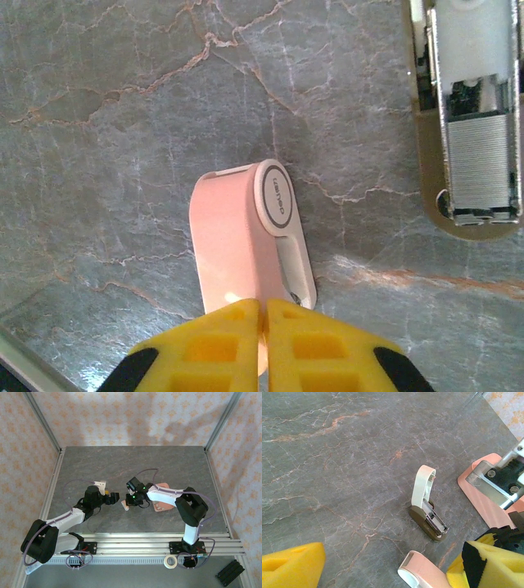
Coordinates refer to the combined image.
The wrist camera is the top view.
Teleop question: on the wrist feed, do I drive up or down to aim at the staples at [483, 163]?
up
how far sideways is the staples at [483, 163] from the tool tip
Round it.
0.05 m to the right
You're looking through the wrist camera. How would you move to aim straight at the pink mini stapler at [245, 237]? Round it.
0.01 m to the left, 0.02 m up
